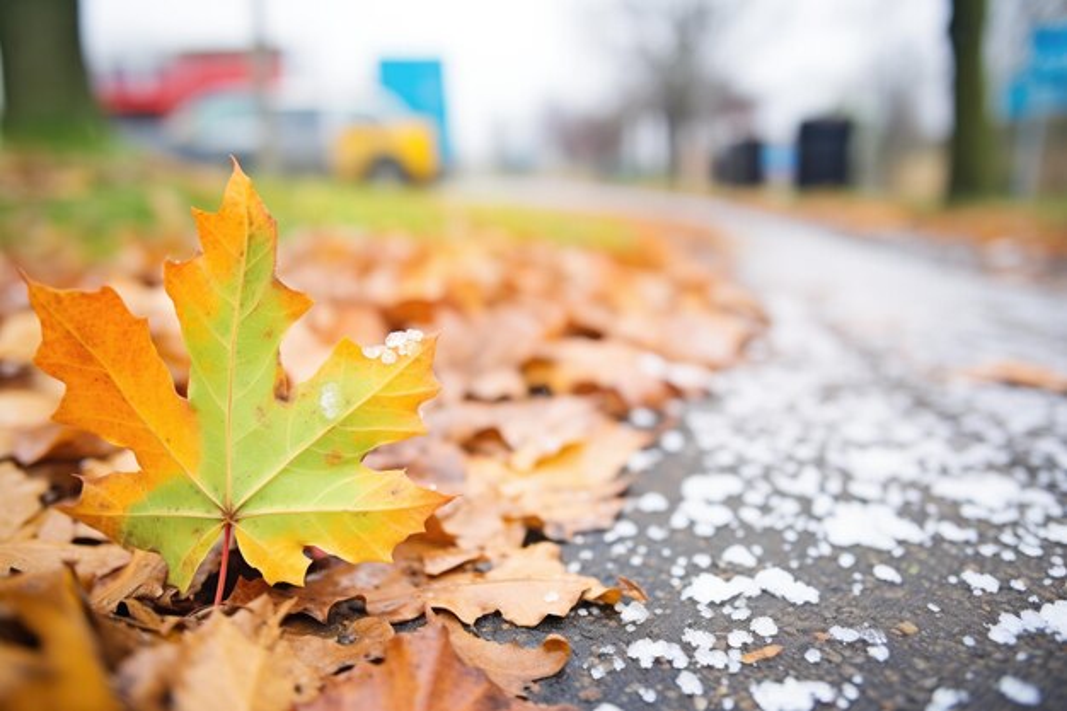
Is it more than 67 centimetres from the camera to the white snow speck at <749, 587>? no
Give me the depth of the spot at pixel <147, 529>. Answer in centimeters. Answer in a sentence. The spot at pixel <147, 529> lies at roughly 27.7 centimetres from the camera.
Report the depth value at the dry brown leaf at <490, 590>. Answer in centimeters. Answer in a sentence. The dry brown leaf at <490, 590> appears at a camera distance of 29.0 centimetres.
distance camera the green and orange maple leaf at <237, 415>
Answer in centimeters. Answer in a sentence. The camera sees the green and orange maple leaf at <237, 415> at a depth of 27.9 centimetres.
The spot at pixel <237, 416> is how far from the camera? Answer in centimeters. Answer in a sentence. Seen from the camera, the spot at pixel <237, 416> lies at a depth of 27.9 centimetres.
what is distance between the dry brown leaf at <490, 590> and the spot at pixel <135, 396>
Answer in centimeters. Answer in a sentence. The dry brown leaf at <490, 590> and the spot at pixel <135, 396> are 12.5 centimetres apart.
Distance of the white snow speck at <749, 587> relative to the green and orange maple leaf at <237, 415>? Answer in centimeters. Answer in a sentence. Going straight from the green and orange maple leaf at <237, 415> to the white snow speck at <749, 587> covers 17.2 centimetres.
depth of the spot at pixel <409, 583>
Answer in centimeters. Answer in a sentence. Judging by eye, the spot at pixel <409, 583> is 29.3 centimetres from the camera.
